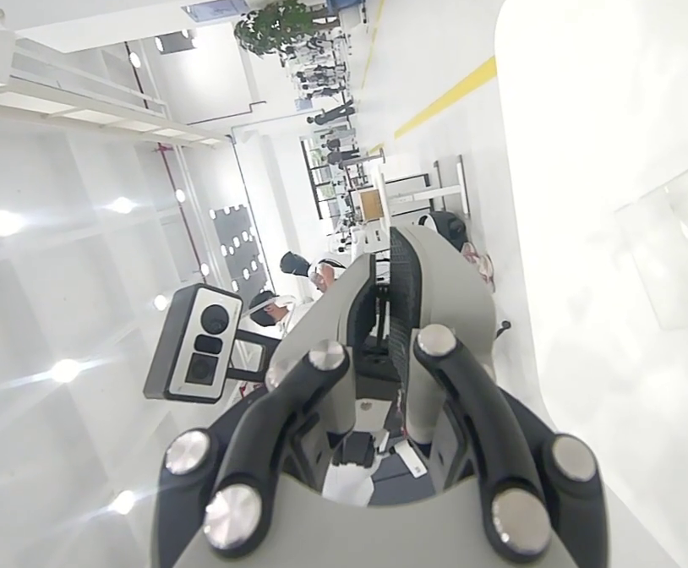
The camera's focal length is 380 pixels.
(1) Estimate the depth separation of the spot at (130,497) relative to the spot at (669,93). Report lengths in metres.
Solution: About 4.73 m
(2) Estimate the depth separation of the spot at (289,170) relative to the spot at (426,2). Report lengths in metres.
Solution: About 4.52 m
(3) Estimate the depth separation of the spot at (47,222) relative to the spot at (660,155). Report lengths in metres.
Solution: About 4.41 m
(4) Between the spot at (675,370) and the spot at (660,155), how far is it (metres)?
Solution: About 0.17 m
(5) Say the depth of the spot at (675,370). Report lengths in metres.
Solution: About 0.29 m
